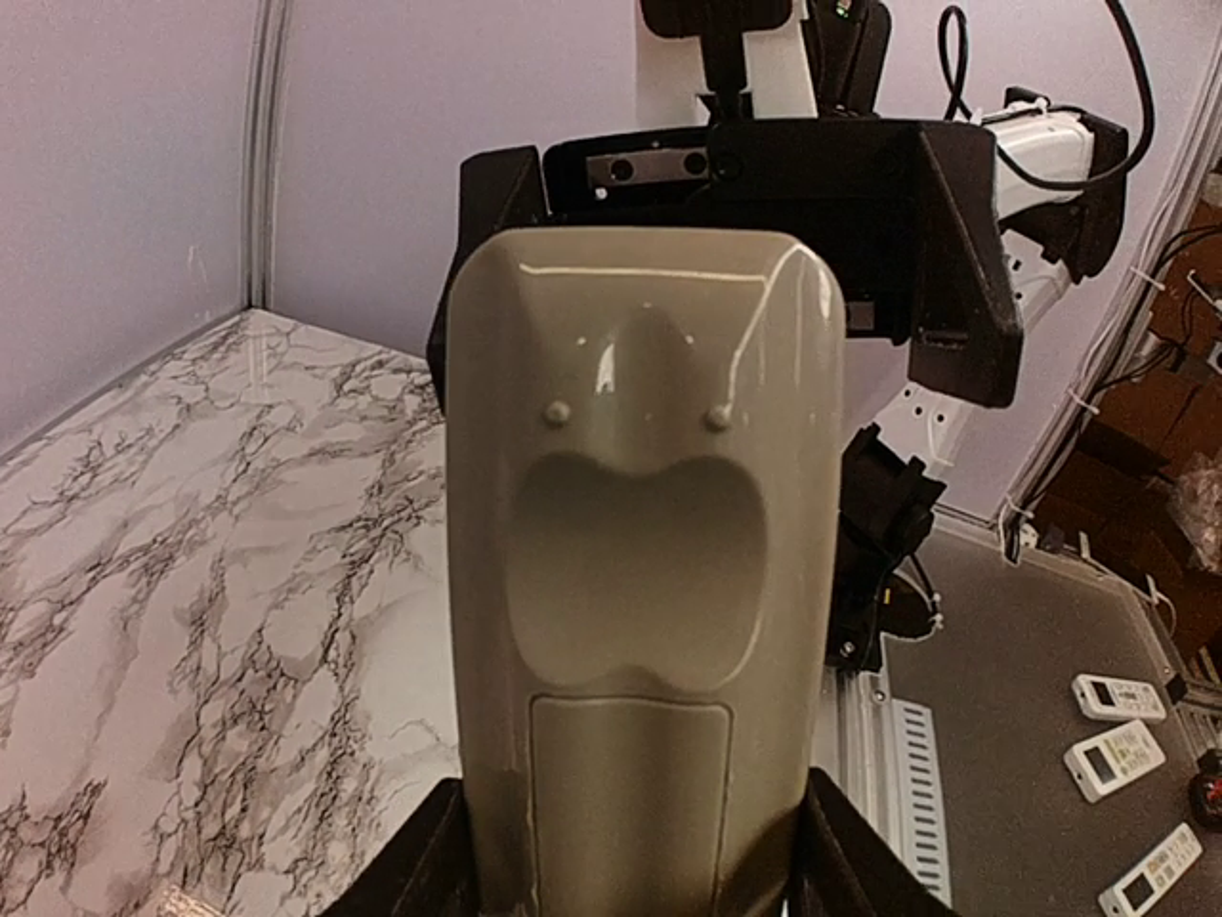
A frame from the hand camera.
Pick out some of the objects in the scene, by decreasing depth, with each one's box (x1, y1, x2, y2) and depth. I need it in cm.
- brown cardboard box: [1050, 451, 1142, 523]; 176.8 cm
- brown cardboard box: [1098, 371, 1197, 453]; 159.6 cm
- white remote control: [1073, 674, 1167, 722]; 48.7 cm
- white remote control: [1064, 722, 1167, 802]; 42.0 cm

